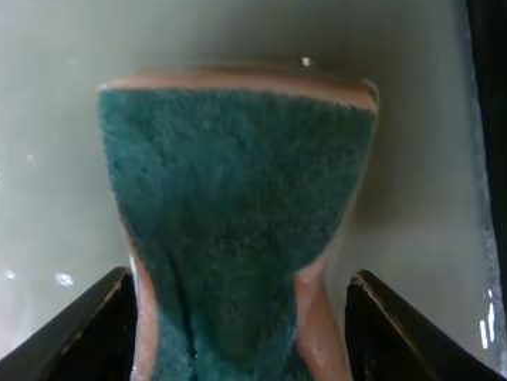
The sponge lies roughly 0.033 m from the fingertips.
